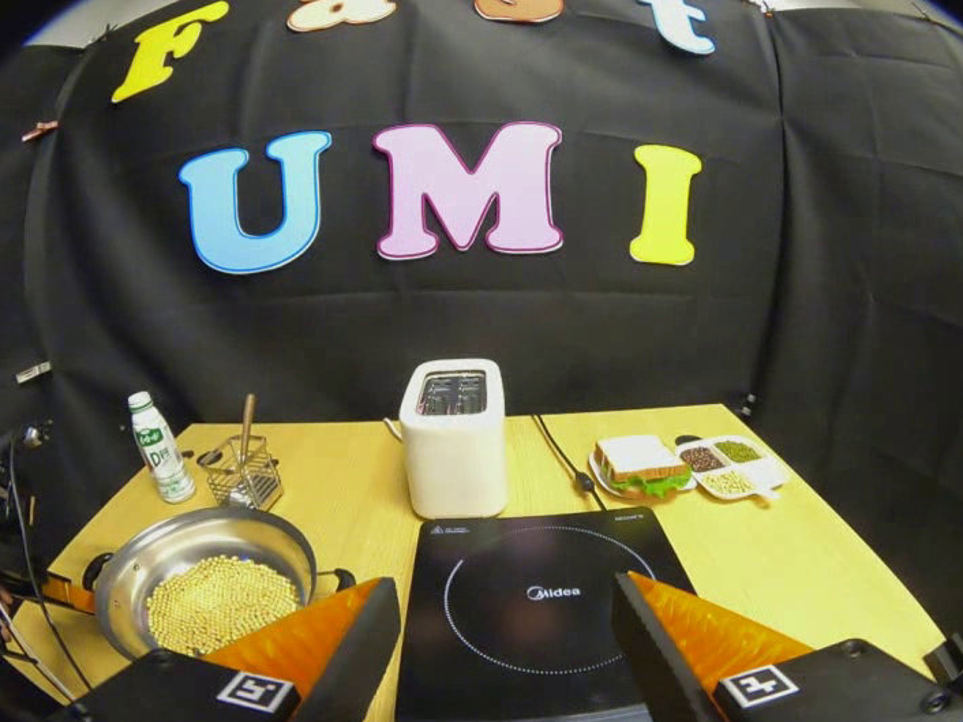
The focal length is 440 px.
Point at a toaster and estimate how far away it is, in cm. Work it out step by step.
Location: (452, 437)
Edge pixels: (402, 441), (505, 436)
Apparent size = √((505 − 402)² + (441 − 436)²) = 103 px
Actual size ≈ 12.1 cm
Distance = focal length × actual size / apparent size = 440 × 12.1 / 103 = 51.7 cm
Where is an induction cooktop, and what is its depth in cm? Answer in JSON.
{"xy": [542, 628], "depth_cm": 34.1}
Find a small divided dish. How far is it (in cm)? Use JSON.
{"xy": [733, 464], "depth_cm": 61.5}
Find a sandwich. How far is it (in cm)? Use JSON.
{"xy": [639, 464], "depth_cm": 57.9}
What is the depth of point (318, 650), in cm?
9.1
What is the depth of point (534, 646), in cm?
32.2
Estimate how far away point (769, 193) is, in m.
0.833
